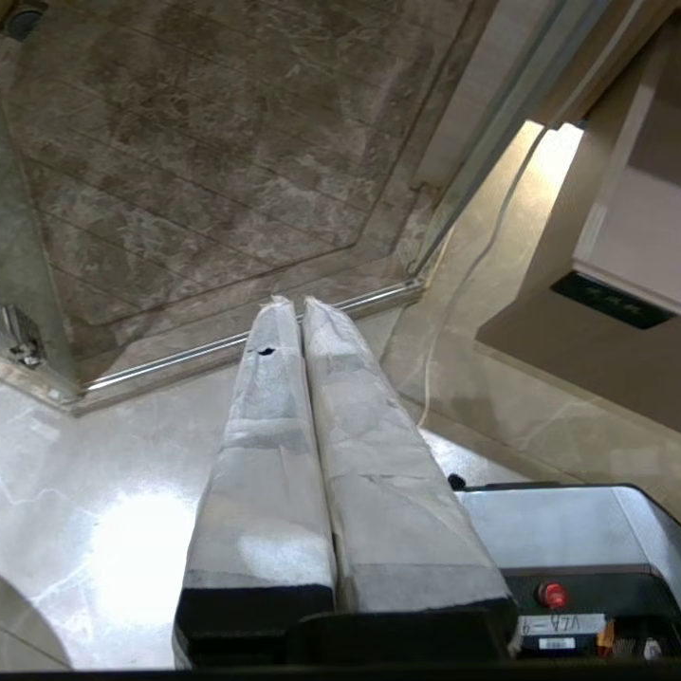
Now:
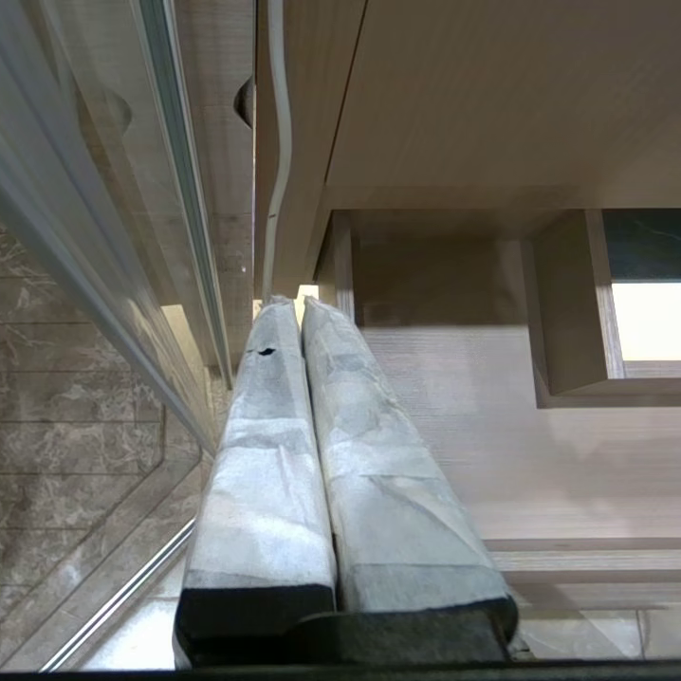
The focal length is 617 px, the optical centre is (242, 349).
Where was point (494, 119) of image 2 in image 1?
out of view
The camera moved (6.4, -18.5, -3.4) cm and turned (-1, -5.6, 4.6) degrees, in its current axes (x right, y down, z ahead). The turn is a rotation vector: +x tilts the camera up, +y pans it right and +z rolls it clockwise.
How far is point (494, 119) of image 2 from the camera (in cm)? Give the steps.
Match in image 1: out of view, so can't triangulate
Estimated depth ≈ 41.0 cm
